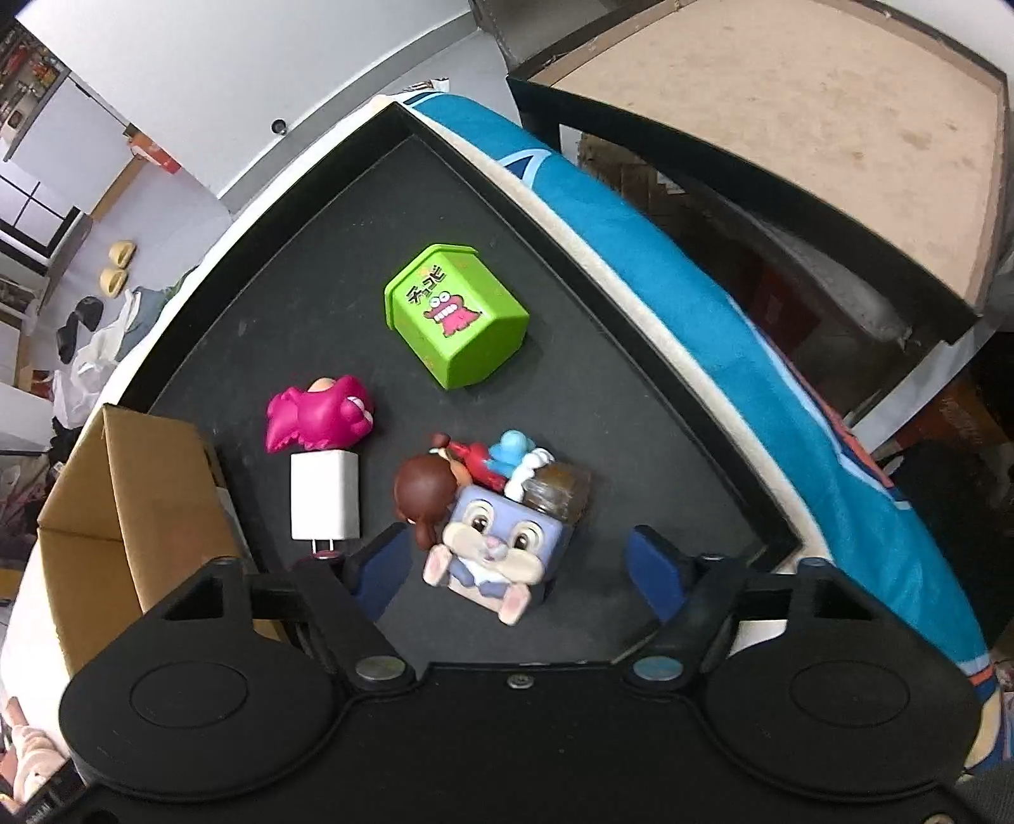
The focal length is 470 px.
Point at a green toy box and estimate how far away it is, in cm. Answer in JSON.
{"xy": [462, 324], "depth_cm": 19.7}
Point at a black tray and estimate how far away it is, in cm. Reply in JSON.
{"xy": [290, 310], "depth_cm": 29.3}
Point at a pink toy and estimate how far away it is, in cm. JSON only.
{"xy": [329, 416], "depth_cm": 22.4}
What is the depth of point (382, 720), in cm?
4.6
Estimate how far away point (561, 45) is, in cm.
29.9
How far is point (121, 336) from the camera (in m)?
1.099
